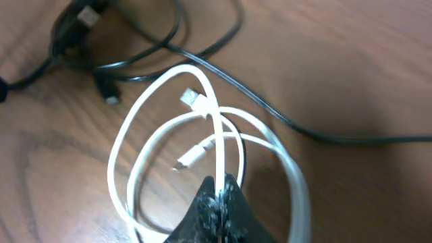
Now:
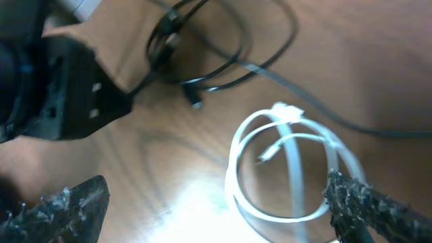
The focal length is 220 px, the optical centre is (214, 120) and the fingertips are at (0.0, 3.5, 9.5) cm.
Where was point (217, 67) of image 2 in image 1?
[140, 50]
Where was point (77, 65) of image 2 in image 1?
out of view
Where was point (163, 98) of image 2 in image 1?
[65, 90]
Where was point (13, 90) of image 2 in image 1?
out of view
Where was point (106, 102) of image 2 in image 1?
out of view
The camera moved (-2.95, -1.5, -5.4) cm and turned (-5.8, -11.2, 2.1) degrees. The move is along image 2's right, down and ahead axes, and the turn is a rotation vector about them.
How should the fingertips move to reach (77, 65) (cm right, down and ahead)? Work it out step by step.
Match in image 1: out of view, so can't triangulate
Depth ≈ 13.2 cm
Right of the camera = (x − centre x) × depth / focal length = (77 − 214) × 13.2 / 220 = -8.2 cm
Down from the camera = (y − centre y) × depth / focal length = (65 − 120) × 13.2 / 220 = -3.3 cm
From the fingertips = (right, down, depth) − fingertips = (-8.2, -3.3, 13.2) − (0.0, 3.5, 9.5) = (-8.2, -6.8, 3.7) cm
Between the fingers? no
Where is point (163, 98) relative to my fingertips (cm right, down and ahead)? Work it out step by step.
Match in image 1: (65, 90)
Lens distortion: small
With the camera's turn undone = (65, 90) rotated by (5.8, 11.2, -2.1) degrees = (118, 75)
Shift in x = 118 − 163 = -45 px
Pixels from centre = 118 − 214 = -96 px
Depth = (focal length × move right − pixels from centre × move ahead) / shift = (220 × (-2.95) − (-96) × (-5.4)) / (-45) = (-649 − 518.4) / (-45) = -1167.4 / (-45) = 25.9 cm
Right of the camera = (x − centre x) × depth / focal length = (163 − 214) × 25.9 / 220 = -6.0 cm
Down from the camera = (y − centre y) × depth / focal length = (98 − 120) × 25.9 / 220 = -2.6 cm
From the fingertips = (right, down, depth) − fingertips = (-6.0, -2.6, 25.9) − (0.0, 3.5, 9.5) = (-6.0, -6.1, 16.4) cm
Between the fingers? no
